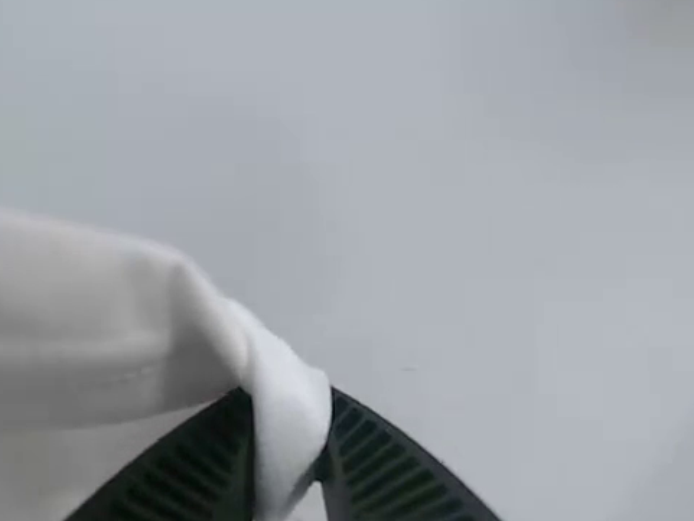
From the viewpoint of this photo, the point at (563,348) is 30.8 cm away.
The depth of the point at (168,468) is 9.9 cm.
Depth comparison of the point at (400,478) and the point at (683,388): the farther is the point at (683,388).
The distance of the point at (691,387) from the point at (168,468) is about 29.8 cm.
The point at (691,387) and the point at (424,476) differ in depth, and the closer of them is the point at (424,476).
